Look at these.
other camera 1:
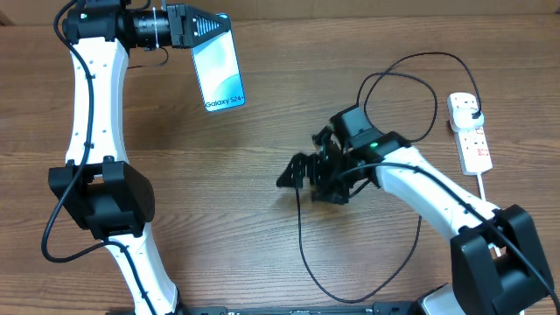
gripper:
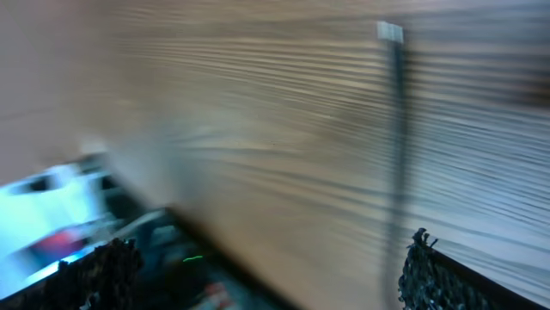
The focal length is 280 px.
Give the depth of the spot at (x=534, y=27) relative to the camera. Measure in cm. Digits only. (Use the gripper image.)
9.1
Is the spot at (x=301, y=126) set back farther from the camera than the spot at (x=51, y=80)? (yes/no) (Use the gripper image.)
No
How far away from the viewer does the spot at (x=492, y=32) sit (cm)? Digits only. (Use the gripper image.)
9.8
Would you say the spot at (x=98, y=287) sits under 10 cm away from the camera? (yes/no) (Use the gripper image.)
Yes
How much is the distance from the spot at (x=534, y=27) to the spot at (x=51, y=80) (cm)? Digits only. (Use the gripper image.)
72.3
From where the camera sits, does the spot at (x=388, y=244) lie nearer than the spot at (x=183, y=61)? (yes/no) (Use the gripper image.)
Yes
